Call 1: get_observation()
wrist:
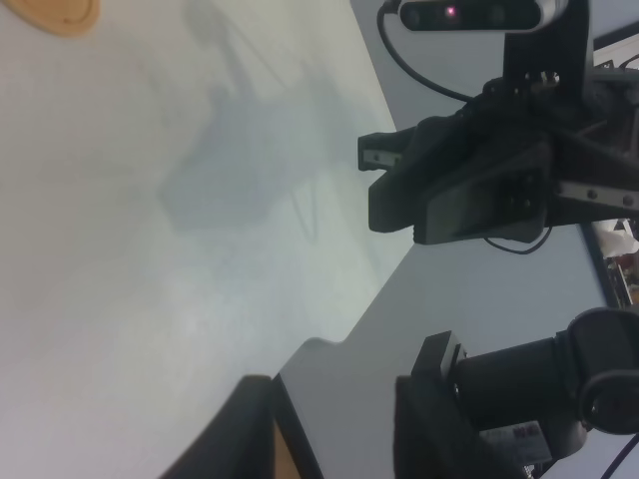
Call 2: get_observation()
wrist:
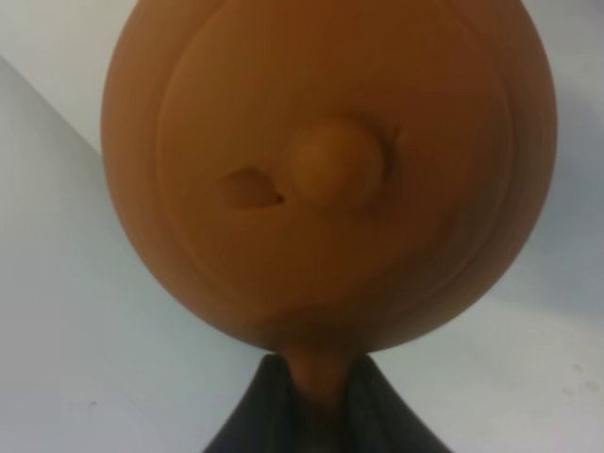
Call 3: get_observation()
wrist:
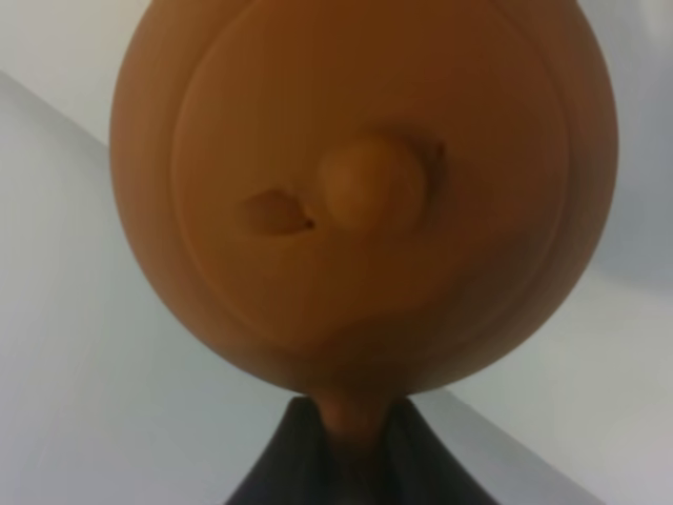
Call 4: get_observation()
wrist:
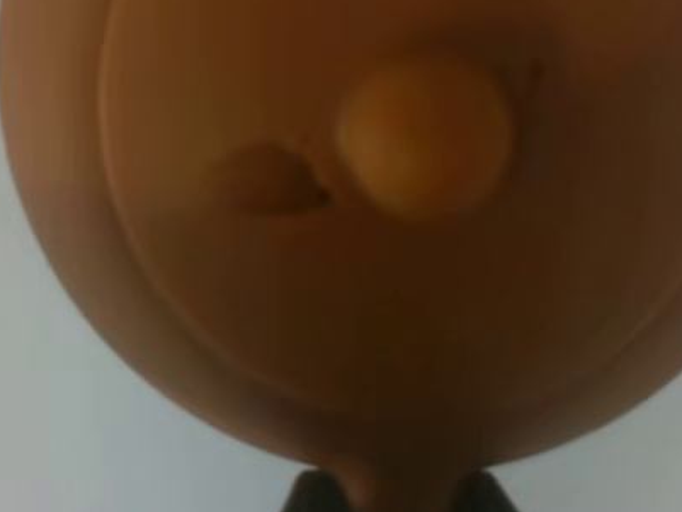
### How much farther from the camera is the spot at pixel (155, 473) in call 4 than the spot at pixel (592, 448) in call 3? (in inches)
5.8 inches

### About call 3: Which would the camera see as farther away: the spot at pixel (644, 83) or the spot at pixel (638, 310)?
the spot at pixel (638, 310)

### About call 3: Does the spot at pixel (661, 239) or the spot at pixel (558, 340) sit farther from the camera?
the spot at pixel (558, 340)

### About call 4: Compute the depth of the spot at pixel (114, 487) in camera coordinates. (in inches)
18.4 inches

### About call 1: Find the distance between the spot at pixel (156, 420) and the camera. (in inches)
10.1 inches

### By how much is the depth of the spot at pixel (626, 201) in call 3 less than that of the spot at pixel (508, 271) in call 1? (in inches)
33.0 inches

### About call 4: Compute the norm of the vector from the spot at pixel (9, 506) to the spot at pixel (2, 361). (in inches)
2.5 inches

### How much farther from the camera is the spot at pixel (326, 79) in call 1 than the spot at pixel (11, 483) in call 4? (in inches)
4.9 inches

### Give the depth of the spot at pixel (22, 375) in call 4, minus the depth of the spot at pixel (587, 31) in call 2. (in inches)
12.8 inches

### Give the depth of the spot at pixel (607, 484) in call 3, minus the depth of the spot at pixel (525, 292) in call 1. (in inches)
-27.6 inches

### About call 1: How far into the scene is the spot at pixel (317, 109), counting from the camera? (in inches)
21.1 inches

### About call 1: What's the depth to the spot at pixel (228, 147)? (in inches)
14.8 inches

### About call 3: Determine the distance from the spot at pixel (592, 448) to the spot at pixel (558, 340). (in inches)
3.5 inches

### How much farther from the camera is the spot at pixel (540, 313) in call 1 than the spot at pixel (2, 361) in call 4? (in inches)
23.0 inches

